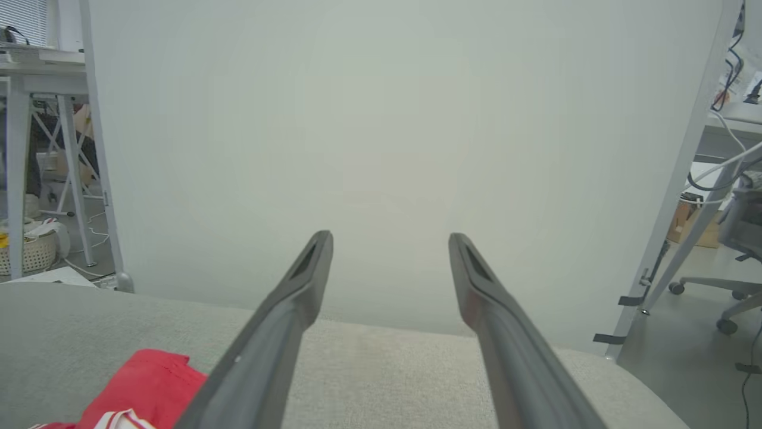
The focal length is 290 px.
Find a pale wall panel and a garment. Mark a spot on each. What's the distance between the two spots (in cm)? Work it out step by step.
Pale wall panel: at (381, 149), depth ≈ 52.5 cm
Garment: at (143, 385), depth ≈ 25.1 cm
Gap in the image plane ≈ 34.2 cm
Depth gap = 52.5 - 25.1 = 27.4 cm
Total distance = sqrt(gap in the image plane^2 + depth gap^2) = sqrt(34.2^2 + 27.4^2) = 43.8 cm
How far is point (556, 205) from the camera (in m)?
0.506
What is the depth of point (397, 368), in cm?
34.6
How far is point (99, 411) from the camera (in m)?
0.226
